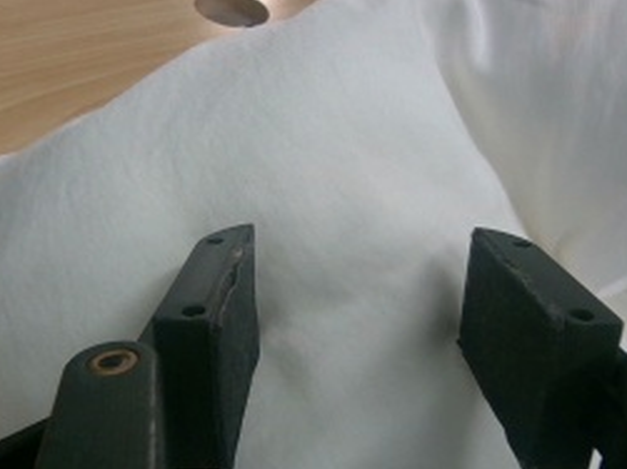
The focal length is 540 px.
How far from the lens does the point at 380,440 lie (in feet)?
0.323

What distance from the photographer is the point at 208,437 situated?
0.079 meters

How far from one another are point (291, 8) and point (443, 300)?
308 mm

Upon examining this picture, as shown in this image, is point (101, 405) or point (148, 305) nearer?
point (101, 405)

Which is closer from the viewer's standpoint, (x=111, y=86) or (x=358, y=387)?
(x=358, y=387)

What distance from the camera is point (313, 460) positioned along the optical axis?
0.318 ft

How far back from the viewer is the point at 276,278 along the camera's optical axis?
119mm

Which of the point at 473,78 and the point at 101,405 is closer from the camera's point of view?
the point at 101,405

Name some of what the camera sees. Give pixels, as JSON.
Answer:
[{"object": "cloth", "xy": [370, 116]}]

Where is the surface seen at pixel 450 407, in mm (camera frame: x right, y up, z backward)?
(26, -33, -103)

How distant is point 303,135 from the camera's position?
12.6 cm

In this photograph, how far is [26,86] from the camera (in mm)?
265

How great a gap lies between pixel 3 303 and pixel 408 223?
0.086m

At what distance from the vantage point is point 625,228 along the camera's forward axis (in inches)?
6.47

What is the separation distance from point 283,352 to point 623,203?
0.382 feet

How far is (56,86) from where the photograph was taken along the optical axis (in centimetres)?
26.9

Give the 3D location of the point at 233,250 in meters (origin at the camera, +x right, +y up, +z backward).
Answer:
(-0.014, -0.003, -0.095)

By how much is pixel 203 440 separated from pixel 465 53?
13.2cm
